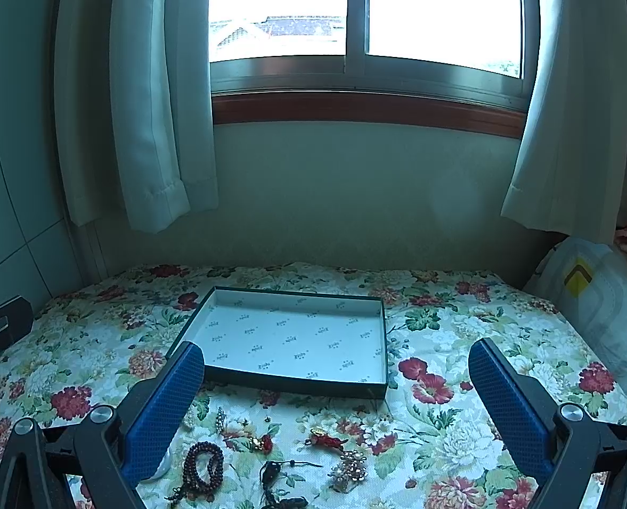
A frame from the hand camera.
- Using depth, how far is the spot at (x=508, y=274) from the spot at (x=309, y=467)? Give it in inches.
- 32.6 in
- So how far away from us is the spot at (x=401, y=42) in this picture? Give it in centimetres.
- 72.9 cm
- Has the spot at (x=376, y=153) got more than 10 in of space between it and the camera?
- yes
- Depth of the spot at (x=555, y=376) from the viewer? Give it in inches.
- 16.1 in
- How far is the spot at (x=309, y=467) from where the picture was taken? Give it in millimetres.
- 332 mm
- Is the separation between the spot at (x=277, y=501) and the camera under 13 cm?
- no
